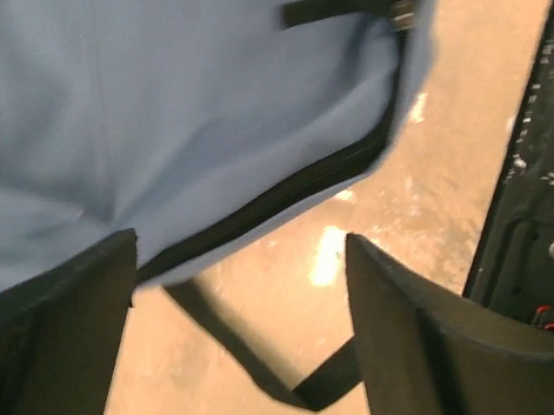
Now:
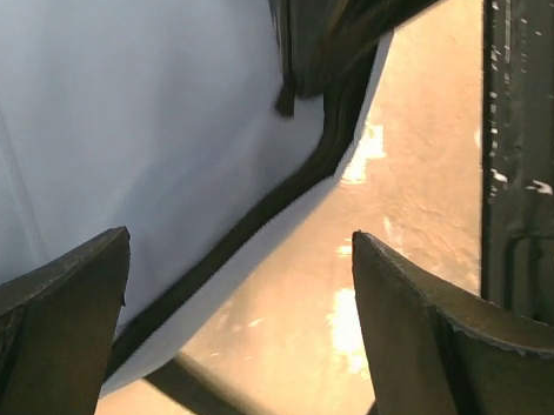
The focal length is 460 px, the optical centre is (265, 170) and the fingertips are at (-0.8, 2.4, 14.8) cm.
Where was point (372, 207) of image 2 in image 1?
[399, 165]
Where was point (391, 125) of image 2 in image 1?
[435, 94]
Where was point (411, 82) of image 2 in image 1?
[463, 58]
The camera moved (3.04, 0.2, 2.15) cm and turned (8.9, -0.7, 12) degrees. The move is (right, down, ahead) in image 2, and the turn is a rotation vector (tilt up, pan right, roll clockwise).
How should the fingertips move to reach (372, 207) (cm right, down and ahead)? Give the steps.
Same point in image 1: (399, 165)
Lens distortion: small
Corrected for the turn = (399, 165) rotated by (-8.9, 0.7, -12) degrees = (409, 208)
Shift in x = 409 - 372 = 37 px
Pixels from centre = 409 - 265 = 144 px
Depth = (focal length · move right - pixels from centre · move ahead) / shift = (460 · 3.04 - 144 · 2.15) / 37 = (1398.4 - 309.6) / 37 = 1088.8 / 37 = 29.4 cm
Right of the camera = (x - centre x) · depth / focal length = (372 - 265) · 29.4 / 460 = 6.8 cm
Down from the camera = (y - centre y) · depth / focal length = (207 - 170) · 29.4 / 460 = 2.4 cm
Offset = (right, down, depth) - fingertips = (6.8, 2.4, 29.4) - (-0.8, 2.4, 14.8) = (7.6, 0.0, 14.6) cm
Between the fingers? no
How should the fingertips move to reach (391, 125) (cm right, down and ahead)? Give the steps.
Same point in image 1: (435, 94)
Lens distortion: small
Corrected for the turn = (435, 94) rotated by (-8.9, 0.7, -12) degrees = (426, 132)
Shift in x = 426 - 391 = 35 px
Pixels from centre = 426 - 265 = 161 px
Depth = (focal length · move right - pixels from centre · move ahead) / shift = (460 · 3.04 - 161 · 2.15) / 35 = (1398.4 - 346.15) / 35 = 1052.25 / 35 = 30.1 cm
Right of the camera = (x - centre x) · depth / focal length = (391 - 265) · 30.1 / 460 = 8.2 cm
Down from the camera = (y - centre y) · depth / focal length = (125 - 170) · 30.1 / 460 = -2.9 cm
Offset = (right, down, depth) - fingertips = (8.2, -2.9, 30.1) - (-0.8, 2.4, 14.8) = (9.0, -5.3, 15.3) cm
Between the fingers? no
